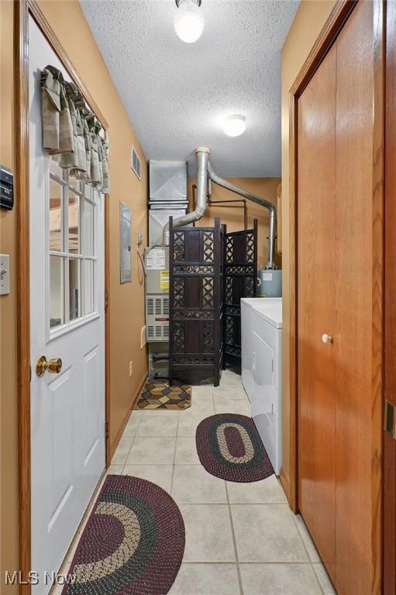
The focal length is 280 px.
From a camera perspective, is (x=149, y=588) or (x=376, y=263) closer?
(x=376, y=263)

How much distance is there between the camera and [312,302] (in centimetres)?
125

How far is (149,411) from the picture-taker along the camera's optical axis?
8.25 feet

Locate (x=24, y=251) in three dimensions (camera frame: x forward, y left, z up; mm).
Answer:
(900, 563, 150)

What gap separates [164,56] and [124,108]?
66 centimetres

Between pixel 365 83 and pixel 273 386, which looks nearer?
pixel 365 83

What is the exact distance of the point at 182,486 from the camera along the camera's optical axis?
63.9 inches

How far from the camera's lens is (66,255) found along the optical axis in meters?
1.29

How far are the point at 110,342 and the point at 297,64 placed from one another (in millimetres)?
1891

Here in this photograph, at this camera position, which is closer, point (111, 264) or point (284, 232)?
point (284, 232)

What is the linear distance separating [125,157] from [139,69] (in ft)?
2.05

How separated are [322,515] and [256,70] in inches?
102

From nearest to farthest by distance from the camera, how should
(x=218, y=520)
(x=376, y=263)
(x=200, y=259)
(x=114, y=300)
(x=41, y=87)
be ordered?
(x=376, y=263)
(x=41, y=87)
(x=218, y=520)
(x=114, y=300)
(x=200, y=259)

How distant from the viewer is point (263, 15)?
1498 millimetres

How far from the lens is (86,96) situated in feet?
4.77

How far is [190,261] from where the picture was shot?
3.10 m

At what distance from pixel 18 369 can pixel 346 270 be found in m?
1.14

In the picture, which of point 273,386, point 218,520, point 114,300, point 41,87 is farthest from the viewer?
point 114,300

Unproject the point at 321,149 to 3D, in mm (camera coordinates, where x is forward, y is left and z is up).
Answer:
(1149, -510, 615)

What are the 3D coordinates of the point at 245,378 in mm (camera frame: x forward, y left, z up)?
(2867, -488, -837)

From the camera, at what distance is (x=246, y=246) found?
3.34 meters

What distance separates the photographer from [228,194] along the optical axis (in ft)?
13.1

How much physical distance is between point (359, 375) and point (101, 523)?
1403 mm
